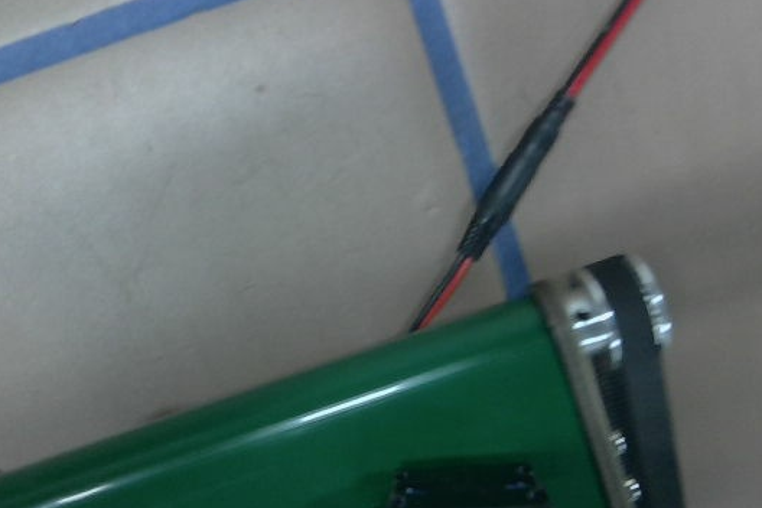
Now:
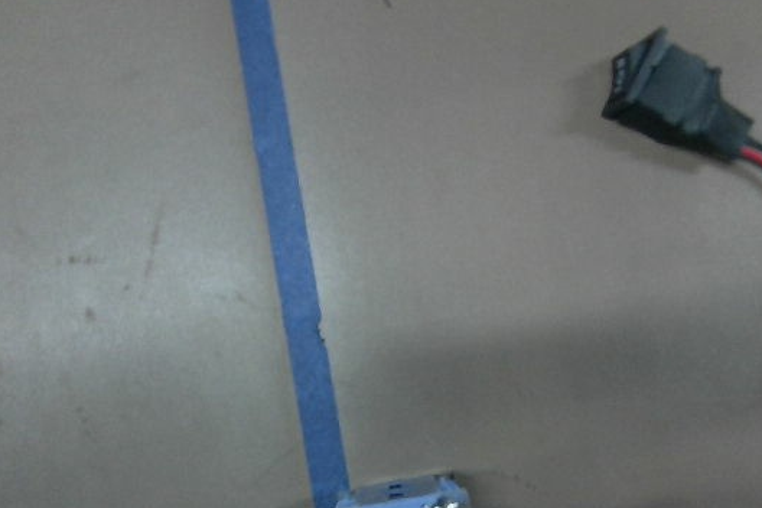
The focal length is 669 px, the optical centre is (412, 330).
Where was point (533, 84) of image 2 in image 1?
out of view
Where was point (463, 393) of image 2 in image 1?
out of view
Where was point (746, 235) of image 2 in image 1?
out of view
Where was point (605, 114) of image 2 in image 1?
out of view
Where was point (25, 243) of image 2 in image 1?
out of view
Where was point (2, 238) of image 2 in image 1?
out of view
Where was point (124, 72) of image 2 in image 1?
out of view
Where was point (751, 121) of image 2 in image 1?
out of view
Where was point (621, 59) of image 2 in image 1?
out of view
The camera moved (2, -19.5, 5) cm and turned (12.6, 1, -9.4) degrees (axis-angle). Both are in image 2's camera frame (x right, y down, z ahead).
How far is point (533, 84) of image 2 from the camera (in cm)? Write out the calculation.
Same point in image 1: out of view, so can't triangulate
Estimated depth: about 18.2 cm
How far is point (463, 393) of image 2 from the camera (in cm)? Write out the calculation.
Same point in image 1: out of view, so can't triangulate
Estimated depth: about 18.0 cm
